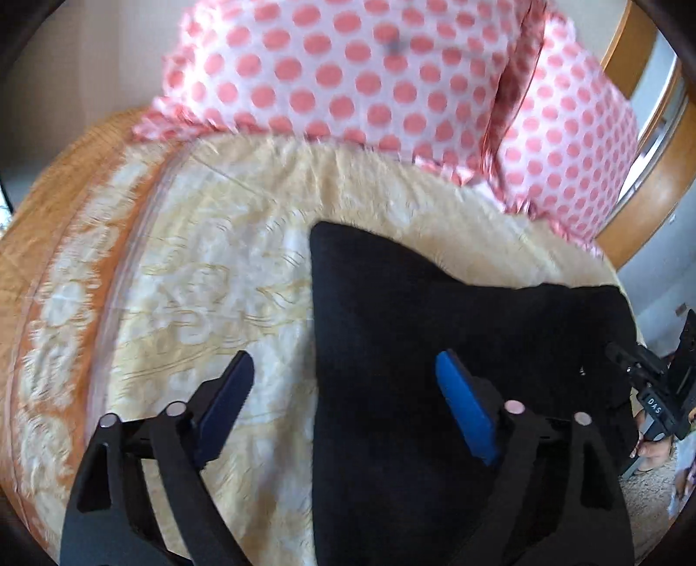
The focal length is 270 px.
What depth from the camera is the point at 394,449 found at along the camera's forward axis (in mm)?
109

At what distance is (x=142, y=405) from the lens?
0.317ft

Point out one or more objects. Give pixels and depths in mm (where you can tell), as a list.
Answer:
- wooden headboard (631,57)
- cream patterned bedspread (196,270): 150 mm

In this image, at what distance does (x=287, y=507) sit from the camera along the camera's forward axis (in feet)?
0.31

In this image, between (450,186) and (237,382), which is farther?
(450,186)

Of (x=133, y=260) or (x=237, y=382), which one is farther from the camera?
(x=133, y=260)

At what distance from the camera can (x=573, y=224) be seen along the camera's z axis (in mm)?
379

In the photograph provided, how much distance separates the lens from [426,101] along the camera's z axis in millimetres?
249

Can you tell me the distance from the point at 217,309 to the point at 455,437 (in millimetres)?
149

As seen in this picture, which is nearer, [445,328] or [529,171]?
[445,328]

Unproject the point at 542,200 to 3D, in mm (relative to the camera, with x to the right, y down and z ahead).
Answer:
(336, -144, 354)

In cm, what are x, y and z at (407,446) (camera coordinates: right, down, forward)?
(2.9, 7.8, 11.1)

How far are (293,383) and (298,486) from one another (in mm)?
55

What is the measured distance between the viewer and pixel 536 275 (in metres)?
0.27

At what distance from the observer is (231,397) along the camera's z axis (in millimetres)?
84

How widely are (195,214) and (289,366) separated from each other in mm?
133

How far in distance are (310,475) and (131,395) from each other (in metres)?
0.10

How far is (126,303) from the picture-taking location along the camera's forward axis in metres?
0.12
